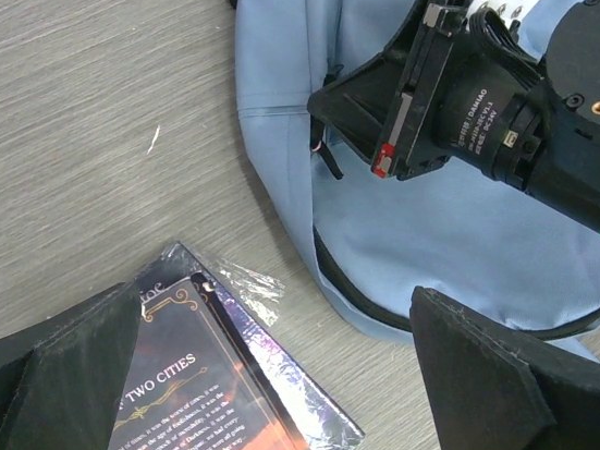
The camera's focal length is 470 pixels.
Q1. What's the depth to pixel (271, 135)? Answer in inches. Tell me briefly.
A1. 14 in.

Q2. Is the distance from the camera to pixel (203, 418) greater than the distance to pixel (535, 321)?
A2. No

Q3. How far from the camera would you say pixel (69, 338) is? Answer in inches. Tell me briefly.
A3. The camera is 4 in from pixel (69, 338).

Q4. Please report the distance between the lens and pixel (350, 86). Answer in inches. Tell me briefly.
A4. I'd say 12 in.

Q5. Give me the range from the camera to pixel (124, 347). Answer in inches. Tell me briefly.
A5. That's 5 in.

